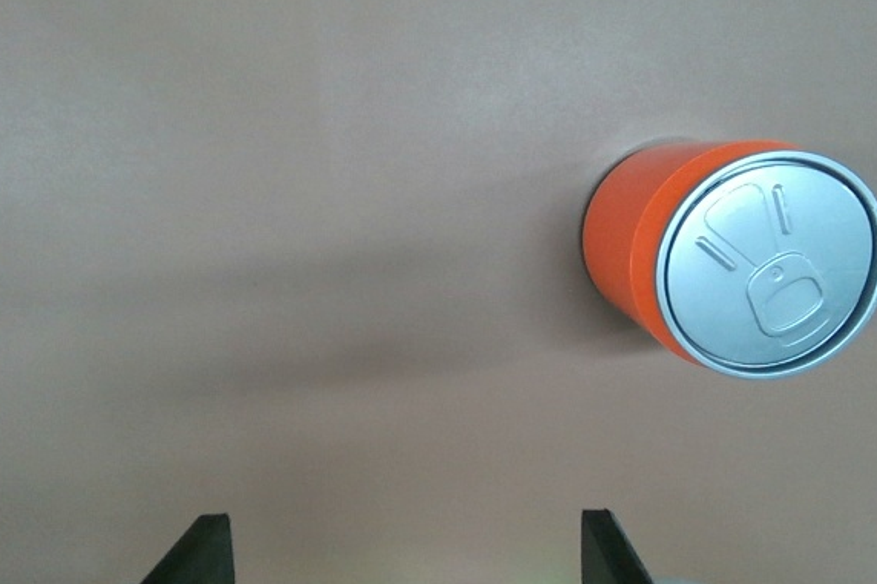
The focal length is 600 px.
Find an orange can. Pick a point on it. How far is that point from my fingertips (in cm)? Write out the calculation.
Where the fingertips would meet: at (407, 520), depth: about 16.4 cm
Orange can: at (744, 249), depth: about 41.9 cm
Forward = object depth - fingertip depth = 41.9 - 16.4 = 25.5 cm
Right of the fingertips: about 22.2 cm
Down from the fingertips: about -9.9 cm
Total distance = sqrt(forward^2 + right^2 + down^2) = sqrt(25.5^2 + 22.2^2 + (-9.9)^2) = 35.2 cm
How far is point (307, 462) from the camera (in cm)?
67.6
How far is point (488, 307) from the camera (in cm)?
63.2
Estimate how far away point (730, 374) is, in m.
0.437
